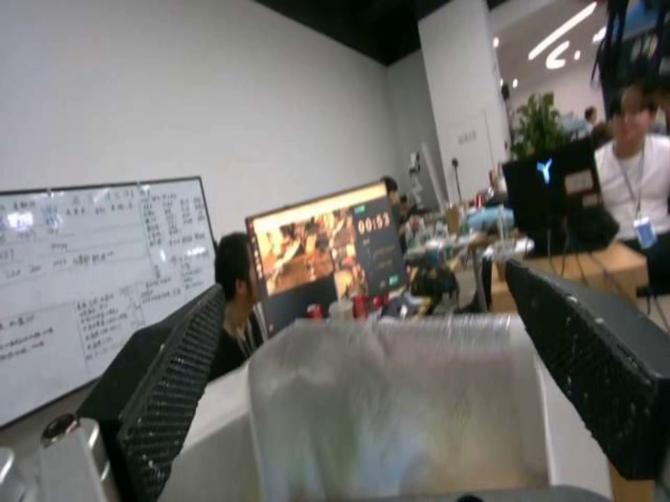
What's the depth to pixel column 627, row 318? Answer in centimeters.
Around 8.0 centimeters.
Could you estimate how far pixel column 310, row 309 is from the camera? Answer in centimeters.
130.8 centimeters, roughly.
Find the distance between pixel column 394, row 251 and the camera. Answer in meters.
About 1.424 meters.
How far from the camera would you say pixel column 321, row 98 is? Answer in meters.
The camera is 4.355 meters from pixel column 321, row 98.
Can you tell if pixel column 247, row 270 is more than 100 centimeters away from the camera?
yes
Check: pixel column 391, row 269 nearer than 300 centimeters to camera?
yes
